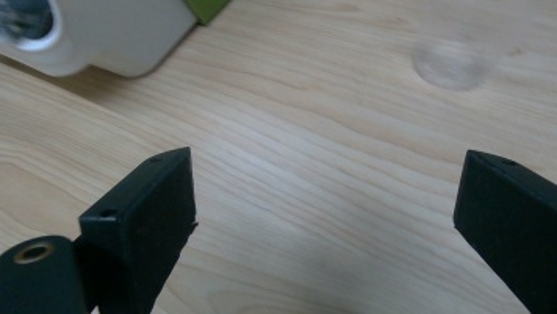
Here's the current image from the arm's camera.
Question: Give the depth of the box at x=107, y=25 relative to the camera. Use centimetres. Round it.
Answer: The distance from the camera to the box at x=107, y=25 is 18 cm.

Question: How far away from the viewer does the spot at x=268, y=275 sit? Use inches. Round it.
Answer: The spot at x=268, y=275 lies at roughly 6 in from the camera.

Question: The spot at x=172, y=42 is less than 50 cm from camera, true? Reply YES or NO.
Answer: YES

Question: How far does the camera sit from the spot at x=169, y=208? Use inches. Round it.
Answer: The camera sees the spot at x=169, y=208 at a depth of 3 in.

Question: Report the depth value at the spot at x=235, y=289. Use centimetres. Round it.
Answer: Along the camera's viewing axis, the spot at x=235, y=289 is 15 cm out.

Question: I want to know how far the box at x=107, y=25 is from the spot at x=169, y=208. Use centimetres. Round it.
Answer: From the box at x=107, y=25 to the spot at x=169, y=208 it is 14 cm.

